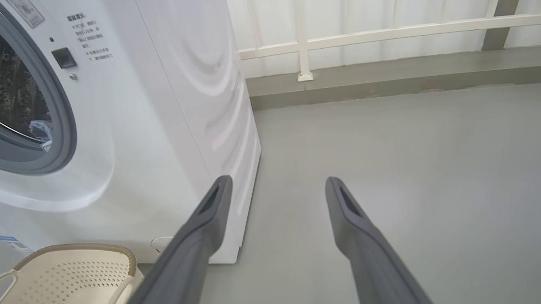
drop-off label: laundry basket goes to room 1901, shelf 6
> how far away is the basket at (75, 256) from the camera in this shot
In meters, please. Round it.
0.37 meters
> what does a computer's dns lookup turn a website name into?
an ip address
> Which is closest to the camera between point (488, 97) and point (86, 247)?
point (86, 247)
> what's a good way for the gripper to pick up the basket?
grip it gently by the rim
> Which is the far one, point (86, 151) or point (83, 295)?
point (83, 295)
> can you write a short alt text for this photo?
a gripper points down at a grey floor beside a white front-loading washing machine and a beige basket.
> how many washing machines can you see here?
there's one washing machine.
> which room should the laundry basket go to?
room 1901
